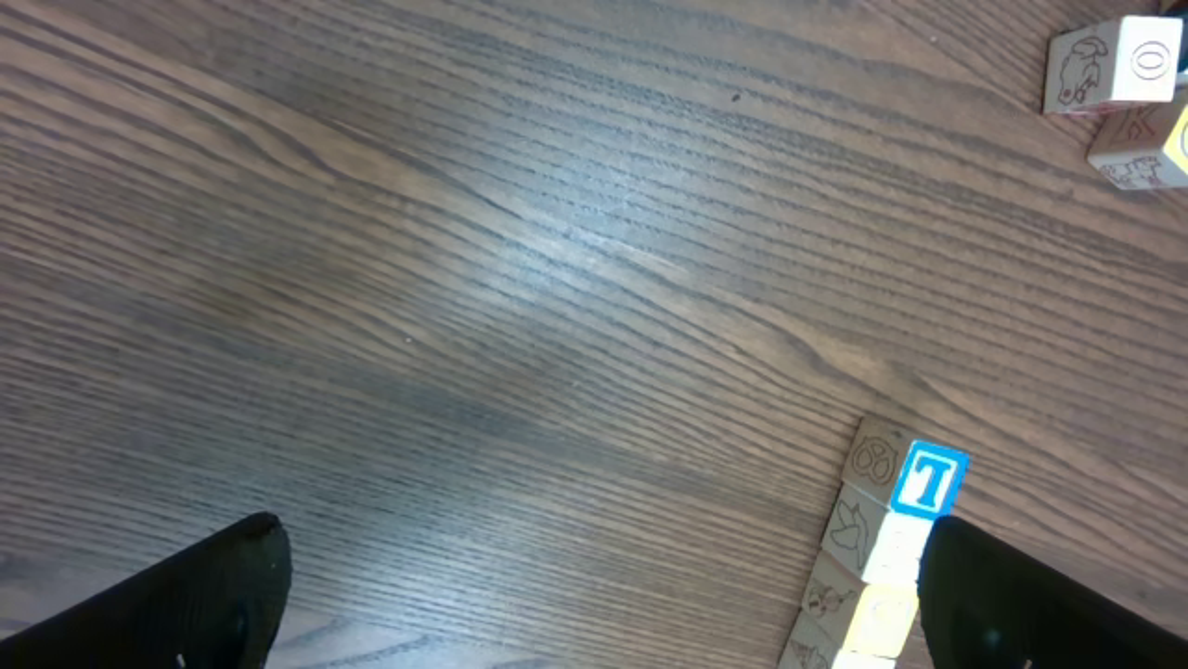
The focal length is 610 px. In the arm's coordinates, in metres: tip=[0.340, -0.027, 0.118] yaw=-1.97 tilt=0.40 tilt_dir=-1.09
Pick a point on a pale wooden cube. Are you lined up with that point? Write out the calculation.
Pale wooden cube: pixel (1110, 58)
Going straight down, the gripper lands at: (500, 377)
Gap right in the image ≈ 0.230 m
Gap up in the image ≈ 0.120 m
Image right, in the arm's axes = (cos(yaw), sin(yaw)) = (cos(-1.97), sin(-1.97)) = (-0.389, -0.921)
Image up, in the arm's axes = (-sin(yaw), cos(yaw)) = (0.921, -0.389)
Move = gap right × image right + gap up × image up = 0.230 × (-0.389, -0.921) + 0.120 × (0.921, -0.389) = (0.021, -0.259) m
Target = tip + move = (0.340, -0.027) + (0.021, -0.259) = (0.361, -0.286) m
Length of the move = √(0.021² + (-0.259)²) = 0.260 m
Lined up (within 0.02 m)? 0.260 ≥ 0.02, so no
